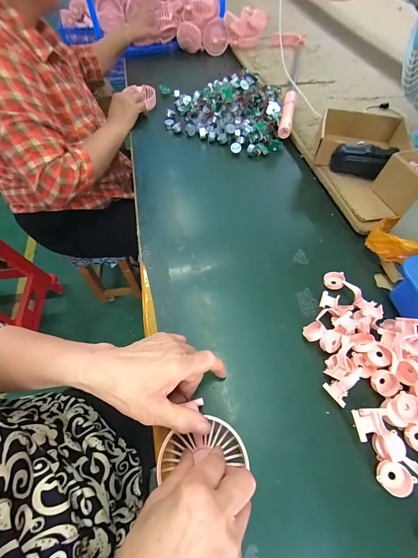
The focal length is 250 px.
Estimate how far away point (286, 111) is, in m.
0.596
